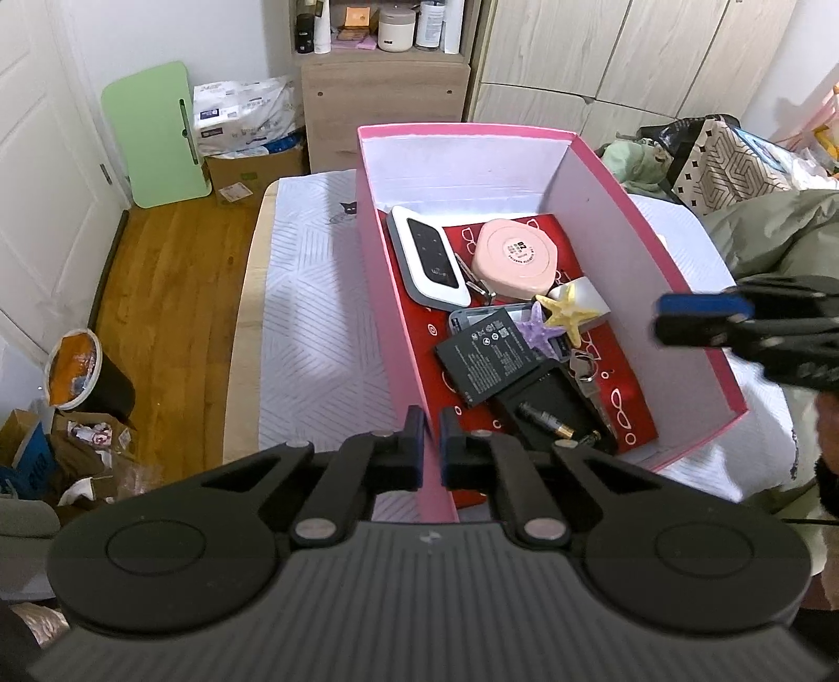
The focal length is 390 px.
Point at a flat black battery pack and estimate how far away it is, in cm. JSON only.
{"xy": [488, 356], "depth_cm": 27.3}
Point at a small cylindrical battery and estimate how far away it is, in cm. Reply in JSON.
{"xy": [546, 419], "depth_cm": 25.6}
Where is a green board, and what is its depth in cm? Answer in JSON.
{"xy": [153, 131], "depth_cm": 105.2}
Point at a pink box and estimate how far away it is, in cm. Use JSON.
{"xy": [602, 172], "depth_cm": 30.5}
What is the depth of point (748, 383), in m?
0.33
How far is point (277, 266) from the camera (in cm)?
33.4
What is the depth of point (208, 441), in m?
0.90
